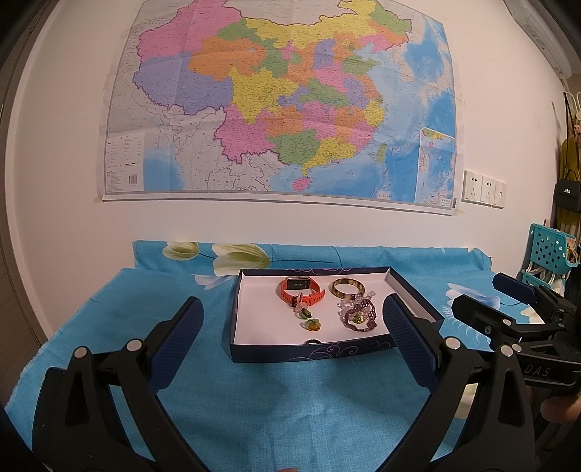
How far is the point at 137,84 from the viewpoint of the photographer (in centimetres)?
34.3

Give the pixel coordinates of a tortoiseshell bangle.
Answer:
(347, 288)

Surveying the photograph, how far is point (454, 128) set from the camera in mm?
428

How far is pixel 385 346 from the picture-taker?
0.247 meters

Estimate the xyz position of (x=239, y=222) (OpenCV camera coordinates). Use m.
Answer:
(-0.112, -0.025, 0.460)

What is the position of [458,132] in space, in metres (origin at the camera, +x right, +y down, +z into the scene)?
(0.446, -0.273, 0.431)

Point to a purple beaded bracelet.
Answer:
[360,315]

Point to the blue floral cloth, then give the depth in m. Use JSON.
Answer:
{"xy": [276, 392], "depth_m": 0.188}

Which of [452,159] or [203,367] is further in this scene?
[452,159]

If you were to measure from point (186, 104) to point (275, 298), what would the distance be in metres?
0.429

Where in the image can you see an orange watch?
(300, 289)

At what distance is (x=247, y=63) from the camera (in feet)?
1.182

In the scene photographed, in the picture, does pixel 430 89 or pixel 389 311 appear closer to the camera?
pixel 389 311

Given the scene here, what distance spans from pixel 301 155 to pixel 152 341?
0.420 metres

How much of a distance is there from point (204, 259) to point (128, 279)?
0.174 m

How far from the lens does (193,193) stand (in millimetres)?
436

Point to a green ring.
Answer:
(305, 312)

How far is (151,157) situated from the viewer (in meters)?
0.403

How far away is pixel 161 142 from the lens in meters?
0.396

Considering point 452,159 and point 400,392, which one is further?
point 452,159

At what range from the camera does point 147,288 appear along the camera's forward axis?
13.09 inches

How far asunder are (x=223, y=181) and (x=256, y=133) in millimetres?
117

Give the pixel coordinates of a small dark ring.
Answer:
(312, 342)
